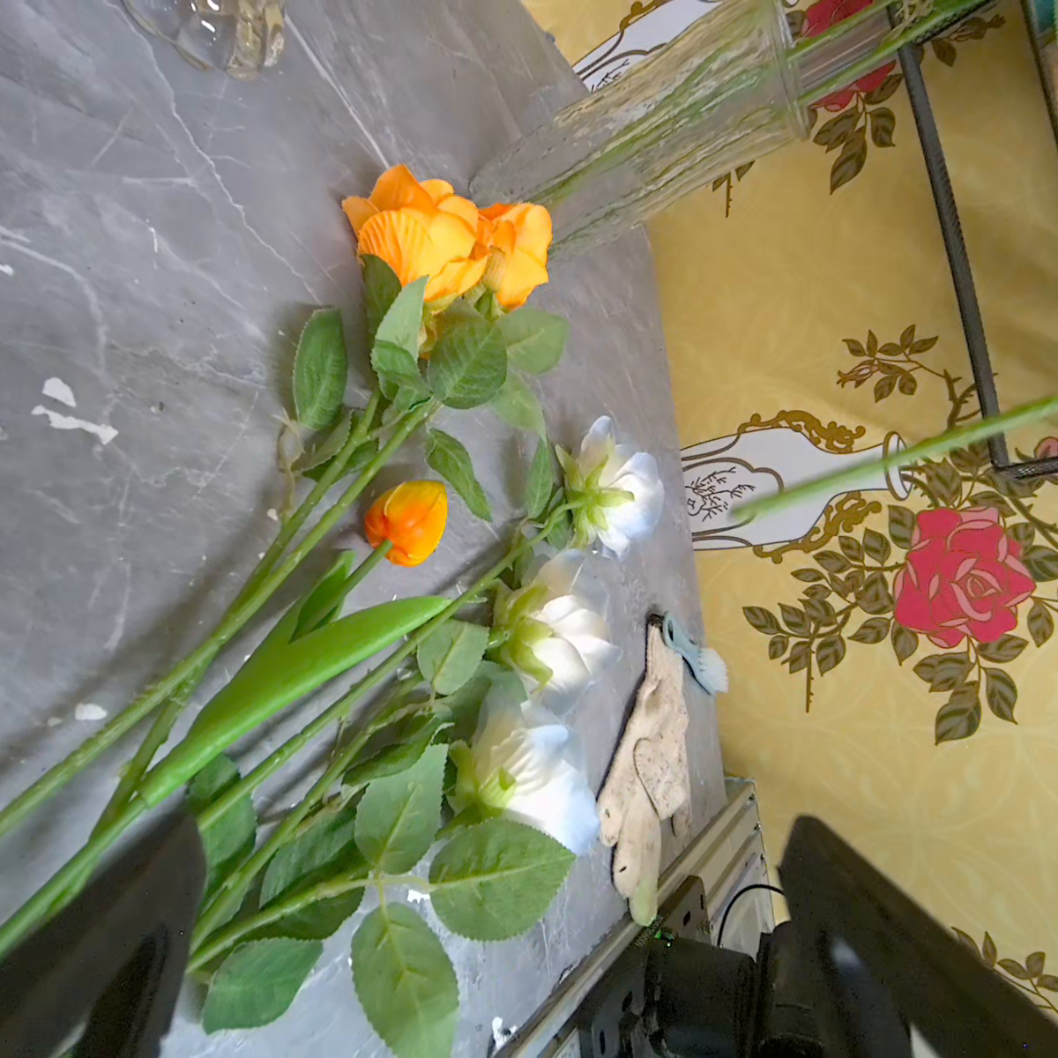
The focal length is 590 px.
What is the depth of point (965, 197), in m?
0.592
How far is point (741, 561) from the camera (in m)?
0.698
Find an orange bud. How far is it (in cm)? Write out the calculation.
Location: (411, 512)
Edge pixels: (364, 523), (445, 523)
Size in the image = 445 - 364 = 81 px
Physical size ≈ 3.7 cm
Distance = focal length * physical size / size in the image = 590 * 3.7 / 81 = 27.0 cm
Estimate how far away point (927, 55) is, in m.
0.621
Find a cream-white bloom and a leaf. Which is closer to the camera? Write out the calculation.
Cream-white bloom: pixel (616, 494), depth ≈ 41.5 cm
Leaf: pixel (399, 964), depth ≈ 20.4 cm
Depths: 20.4 < 41.5
Answer: leaf
